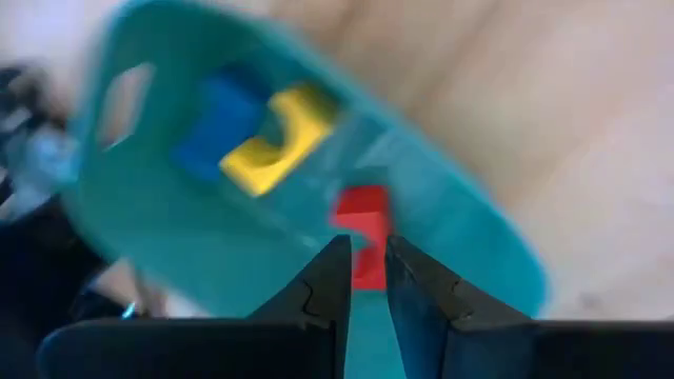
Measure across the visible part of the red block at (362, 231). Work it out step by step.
Real span ≈ 6.2 cm
Opposite edges: (362, 186), (362, 290)
Span in pixels = 290 - 186 = 104 px
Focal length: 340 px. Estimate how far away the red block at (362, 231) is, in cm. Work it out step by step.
Distance = focal length × real span / span in pixels = 340 × 6.2 / 104 = 20.3 cm
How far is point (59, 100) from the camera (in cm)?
23.4
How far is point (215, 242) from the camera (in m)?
0.223
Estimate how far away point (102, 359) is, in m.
0.035
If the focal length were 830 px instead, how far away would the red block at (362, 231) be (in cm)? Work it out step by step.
Distance = focal length × real span / span in pixels = 830 × 6.2 / 104 = 49.5 cm
